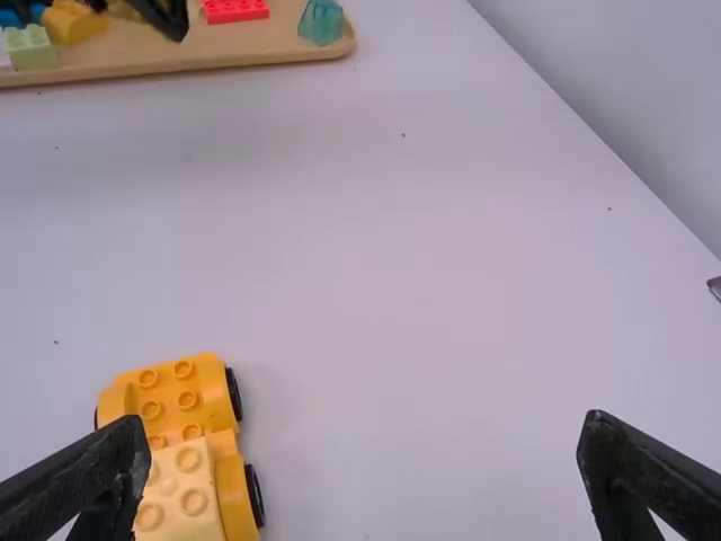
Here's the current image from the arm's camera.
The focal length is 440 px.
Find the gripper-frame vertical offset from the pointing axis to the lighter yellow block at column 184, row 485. Down by 7.2 cm.
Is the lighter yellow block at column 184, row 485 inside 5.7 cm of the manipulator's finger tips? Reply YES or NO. NO.
